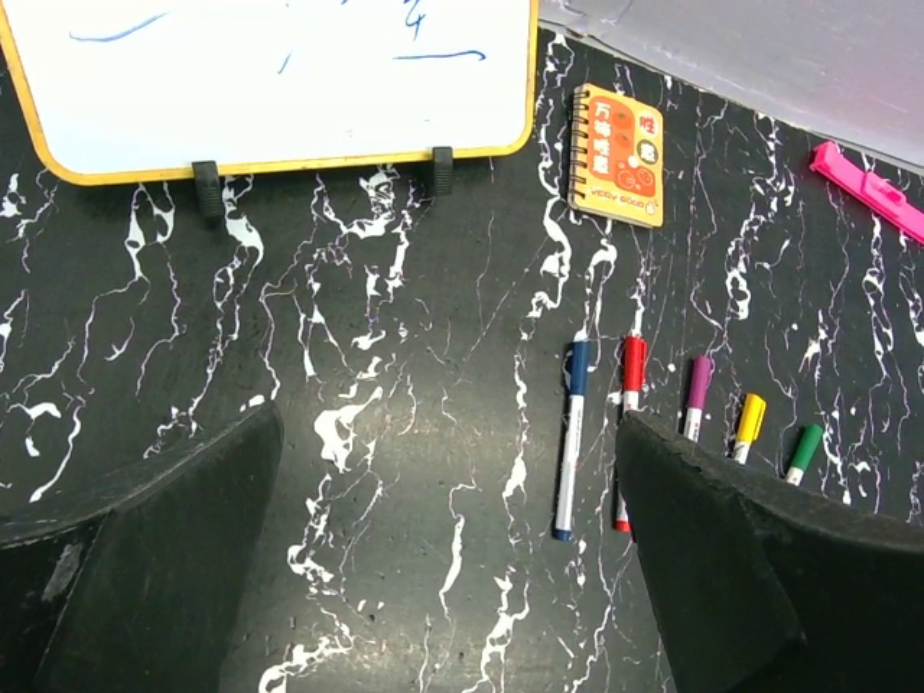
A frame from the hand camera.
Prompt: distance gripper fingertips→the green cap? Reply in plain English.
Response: 432 millimetres away.

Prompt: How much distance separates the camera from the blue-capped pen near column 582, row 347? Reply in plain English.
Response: Somewhere near 406 millimetres.

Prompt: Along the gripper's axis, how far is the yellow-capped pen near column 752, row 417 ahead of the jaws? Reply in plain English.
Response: Roughly 163 millimetres ahead of the tips.

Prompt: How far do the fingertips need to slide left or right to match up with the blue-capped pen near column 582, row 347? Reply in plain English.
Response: Something like 94 millimetres right.

